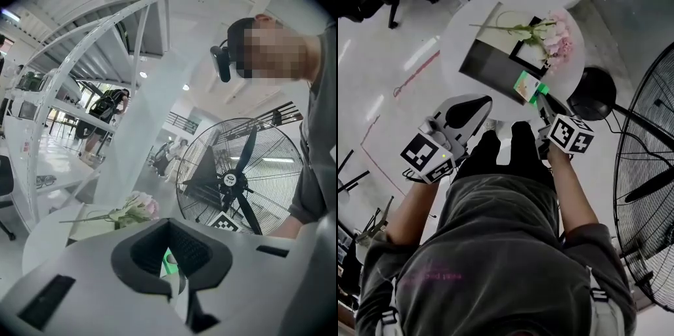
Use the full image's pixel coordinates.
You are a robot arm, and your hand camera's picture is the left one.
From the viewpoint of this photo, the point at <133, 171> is 67 cm away.
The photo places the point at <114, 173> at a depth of 62 cm.
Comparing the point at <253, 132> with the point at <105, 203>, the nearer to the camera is the point at <253, 132>.
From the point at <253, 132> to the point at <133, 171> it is 79 cm.
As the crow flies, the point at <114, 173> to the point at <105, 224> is 44 cm.
